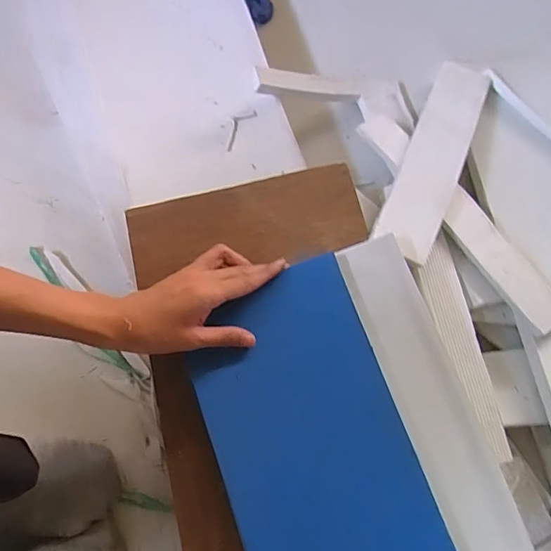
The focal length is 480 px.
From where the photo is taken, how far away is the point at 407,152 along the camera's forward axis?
0.52 m

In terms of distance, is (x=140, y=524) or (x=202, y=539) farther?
(x=140, y=524)

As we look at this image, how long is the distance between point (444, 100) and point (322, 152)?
150 mm

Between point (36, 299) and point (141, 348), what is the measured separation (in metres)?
0.08

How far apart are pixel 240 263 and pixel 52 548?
0.958 ft

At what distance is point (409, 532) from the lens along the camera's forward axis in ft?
1.25

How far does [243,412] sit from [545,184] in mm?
428

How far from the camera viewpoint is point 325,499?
39.4cm

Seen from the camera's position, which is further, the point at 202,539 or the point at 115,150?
the point at 115,150

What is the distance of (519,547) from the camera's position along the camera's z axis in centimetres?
36.7

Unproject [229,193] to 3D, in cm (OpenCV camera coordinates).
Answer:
(-4.5, -8.1, 47.3)

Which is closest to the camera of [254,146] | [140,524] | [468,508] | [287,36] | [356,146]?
[468,508]

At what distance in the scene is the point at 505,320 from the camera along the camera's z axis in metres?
0.48

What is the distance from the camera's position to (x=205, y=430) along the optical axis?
39.6 cm

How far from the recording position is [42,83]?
1.910ft

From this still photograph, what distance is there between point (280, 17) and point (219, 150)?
0.37 meters

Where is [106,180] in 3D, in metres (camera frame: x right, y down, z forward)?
(-0.188, -0.106, 0.532)

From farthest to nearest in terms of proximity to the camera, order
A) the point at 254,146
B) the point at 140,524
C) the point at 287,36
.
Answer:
the point at 287,36 > the point at 254,146 > the point at 140,524

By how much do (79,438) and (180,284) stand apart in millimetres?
200

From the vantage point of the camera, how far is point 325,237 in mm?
464

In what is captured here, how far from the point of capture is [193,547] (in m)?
0.38

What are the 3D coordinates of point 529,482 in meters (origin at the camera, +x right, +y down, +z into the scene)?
(0.238, 0.194, 0.448)

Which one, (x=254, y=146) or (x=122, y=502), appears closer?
(x=122, y=502)
